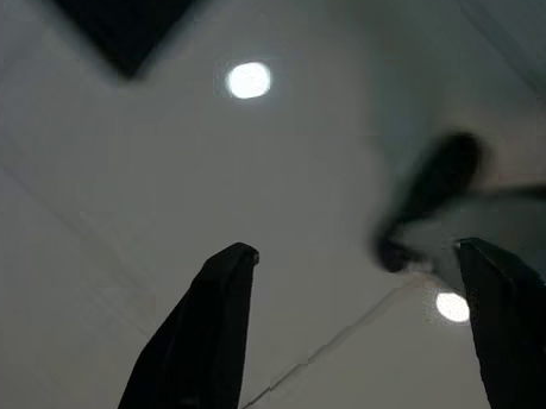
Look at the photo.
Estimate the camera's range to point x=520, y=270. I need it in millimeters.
It's 90 millimeters away.
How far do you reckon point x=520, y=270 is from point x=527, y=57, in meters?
About 0.560 meters, straight-line.
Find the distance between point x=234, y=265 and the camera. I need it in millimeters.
100 millimeters, roughly.
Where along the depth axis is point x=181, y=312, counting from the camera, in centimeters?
It's roughly 8.5 centimeters from the lens.
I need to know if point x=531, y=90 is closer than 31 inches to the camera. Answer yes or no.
Yes.
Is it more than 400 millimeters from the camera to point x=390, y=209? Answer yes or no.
Yes.
